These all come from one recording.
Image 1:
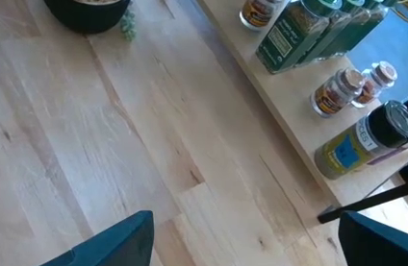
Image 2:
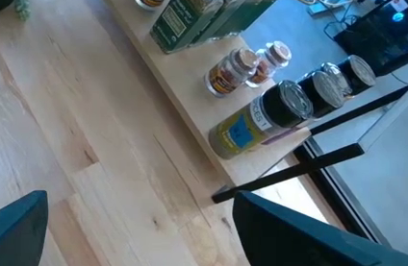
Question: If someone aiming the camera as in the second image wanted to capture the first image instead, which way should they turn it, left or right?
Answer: left

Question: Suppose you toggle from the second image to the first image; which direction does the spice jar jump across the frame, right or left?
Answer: right

